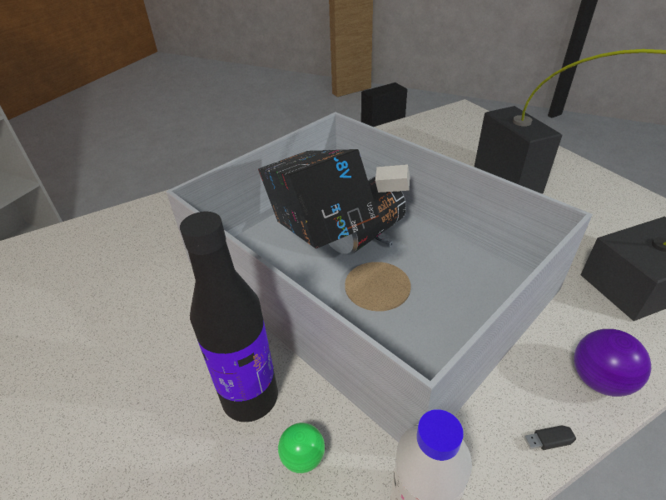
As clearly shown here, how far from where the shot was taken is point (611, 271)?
0.55 metres

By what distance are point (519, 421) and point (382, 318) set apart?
0.596ft

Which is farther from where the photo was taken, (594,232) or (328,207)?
(594,232)

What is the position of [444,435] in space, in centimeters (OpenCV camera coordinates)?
(7.5, 12.4, 30.5)

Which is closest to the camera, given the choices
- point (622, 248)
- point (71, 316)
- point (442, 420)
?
point (442, 420)

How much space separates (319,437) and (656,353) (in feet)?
1.27

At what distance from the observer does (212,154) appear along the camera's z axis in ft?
7.73

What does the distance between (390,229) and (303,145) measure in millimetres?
185

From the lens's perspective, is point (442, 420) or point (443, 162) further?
point (443, 162)

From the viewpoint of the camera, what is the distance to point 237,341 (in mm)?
378

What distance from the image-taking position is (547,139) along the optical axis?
2.179 ft

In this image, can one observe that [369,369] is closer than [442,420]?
No

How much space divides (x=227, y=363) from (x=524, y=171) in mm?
529

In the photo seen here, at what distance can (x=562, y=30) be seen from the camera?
93.28 inches

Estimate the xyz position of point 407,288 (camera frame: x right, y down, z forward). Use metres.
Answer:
(0.095, 0.050, 0.582)

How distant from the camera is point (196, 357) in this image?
522 millimetres

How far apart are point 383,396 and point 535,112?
2.61 m

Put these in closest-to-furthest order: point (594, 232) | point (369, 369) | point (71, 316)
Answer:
1. point (369, 369)
2. point (71, 316)
3. point (594, 232)

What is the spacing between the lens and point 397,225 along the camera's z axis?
68.6 centimetres

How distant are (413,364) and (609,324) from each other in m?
0.24

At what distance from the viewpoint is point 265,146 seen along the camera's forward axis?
643 mm

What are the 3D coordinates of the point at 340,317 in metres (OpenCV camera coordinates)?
(0.007, 0.060, 0.403)

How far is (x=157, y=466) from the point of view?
0.43 meters
